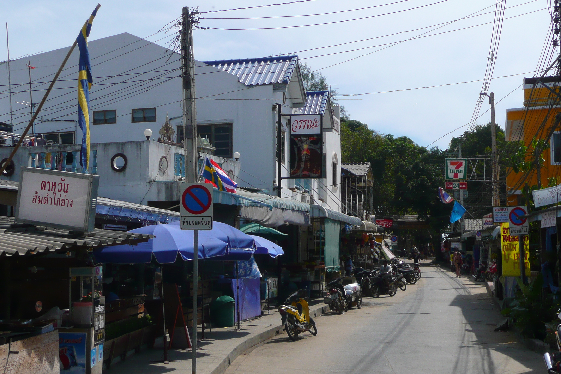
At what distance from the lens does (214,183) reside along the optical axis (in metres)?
16.4

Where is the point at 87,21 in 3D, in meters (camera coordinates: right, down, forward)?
(-2.96, -2.54, 8.87)

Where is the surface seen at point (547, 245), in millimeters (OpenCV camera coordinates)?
(7315, 1589, 16220)

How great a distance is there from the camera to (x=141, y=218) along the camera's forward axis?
1202 centimetres

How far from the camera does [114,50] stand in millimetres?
22723

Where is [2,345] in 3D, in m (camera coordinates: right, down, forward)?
(-2.81, 1.60, 5.85)

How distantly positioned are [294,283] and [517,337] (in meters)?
9.32

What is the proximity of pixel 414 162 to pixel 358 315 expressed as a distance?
133ft

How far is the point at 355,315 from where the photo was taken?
19.2m

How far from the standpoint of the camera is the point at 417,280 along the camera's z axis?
35.6m

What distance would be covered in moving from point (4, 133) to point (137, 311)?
10.5 metres

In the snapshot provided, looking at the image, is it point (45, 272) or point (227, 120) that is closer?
point (45, 272)

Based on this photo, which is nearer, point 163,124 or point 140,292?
point 140,292

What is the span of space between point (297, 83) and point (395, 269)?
1342 centimetres

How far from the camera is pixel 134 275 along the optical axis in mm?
12882

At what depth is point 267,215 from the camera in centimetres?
1621

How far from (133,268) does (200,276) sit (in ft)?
5.81

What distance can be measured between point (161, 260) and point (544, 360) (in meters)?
5.96

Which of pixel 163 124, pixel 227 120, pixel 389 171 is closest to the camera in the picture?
pixel 163 124

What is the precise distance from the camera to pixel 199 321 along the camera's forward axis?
44.1 ft

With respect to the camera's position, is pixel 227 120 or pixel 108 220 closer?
pixel 108 220

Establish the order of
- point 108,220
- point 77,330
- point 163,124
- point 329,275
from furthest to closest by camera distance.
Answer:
1. point 329,275
2. point 163,124
3. point 108,220
4. point 77,330

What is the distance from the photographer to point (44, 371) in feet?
21.9
